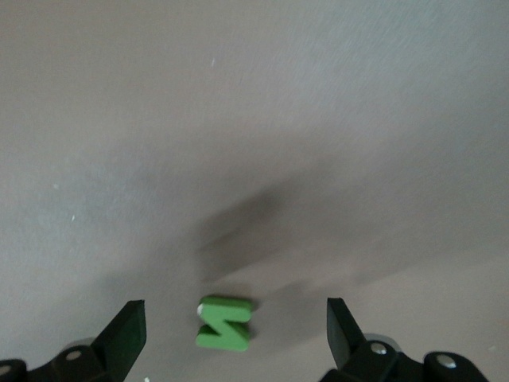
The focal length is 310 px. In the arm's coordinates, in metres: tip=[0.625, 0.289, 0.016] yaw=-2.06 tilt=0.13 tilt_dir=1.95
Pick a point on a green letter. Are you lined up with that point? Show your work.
Green letter: at (225, 325)
Spot straight below the gripper: (240, 286)
Offset right in the picture ~ -0.009 m
Offset up in the picture ~ -0.022 m
Picture right, in the arm's axes = (cos(yaw), sin(yaw)) = (cos(-2.06), sin(-2.06)) = (-0.470, -0.883)
Picture up, in the arm's axes = (-sin(yaw), cos(yaw)) = (0.883, -0.470)
Move = offset right * picture right + offset up * picture up = -0.009 * (-0.470, -0.883) + (-0.022) * (0.883, -0.470) = (-0.015, 0.018) m
Goal = tip + move = (0.625, 0.289) + (-0.015, 0.018) = (0.610, 0.307) m
Distance to move = sqrt((-0.015)**2 + 0.018**2) = 0.023 m
Lined up (within 0.02 m)? 0.023 >= 0.02, so no
